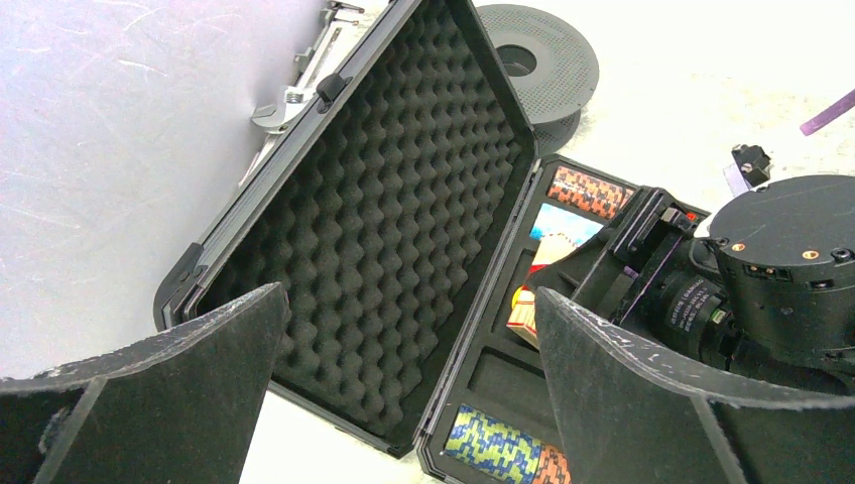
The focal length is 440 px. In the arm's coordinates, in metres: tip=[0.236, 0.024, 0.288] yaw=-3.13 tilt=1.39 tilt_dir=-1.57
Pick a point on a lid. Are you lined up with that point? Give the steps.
Lid: at (366, 219)
Spot straight below the gripper: (402, 401)
Offset right in the image ≈ -0.032 m
Offset up in the image ≈ 0.112 m
Image right, in the arm's axes = (cos(yaw), sin(yaw)) = (cos(-3.13), sin(-3.13)) = (-1.000, -0.012)
Image up, in the arm's axes = (-sin(yaw), cos(yaw)) = (0.012, -1.000)
Move = offset right × image right + offset up × image up = -0.032 × (-1.000, -0.012) + 0.112 × (0.012, -1.000) = (0.033, -0.112) m
Goal = tip + move = (0.236, 0.024) + (0.033, -0.112) = (0.269, -0.088) m
Distance to move = √(0.033² + (-0.112)²) = 0.117 m
Lined up (within 0.02 m)? 0.117 ≥ 0.02, so no
